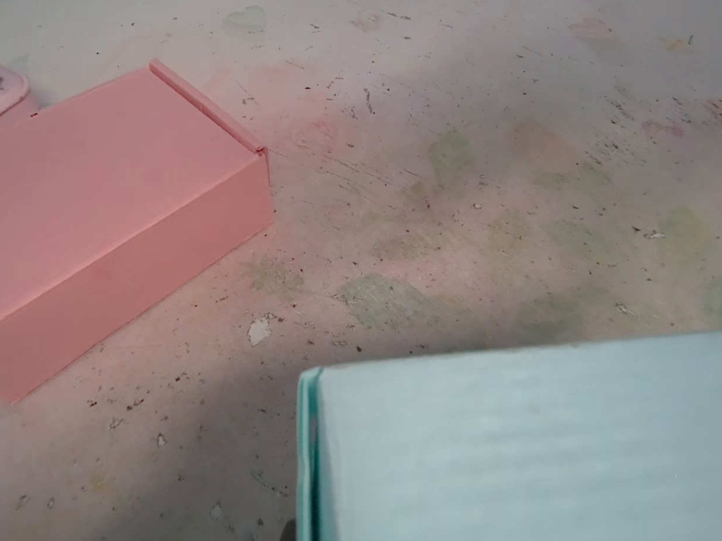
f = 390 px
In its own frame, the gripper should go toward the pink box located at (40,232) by 113 millimetres left and 41 millimetres up.
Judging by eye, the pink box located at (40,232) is 164 millimetres from the camera.
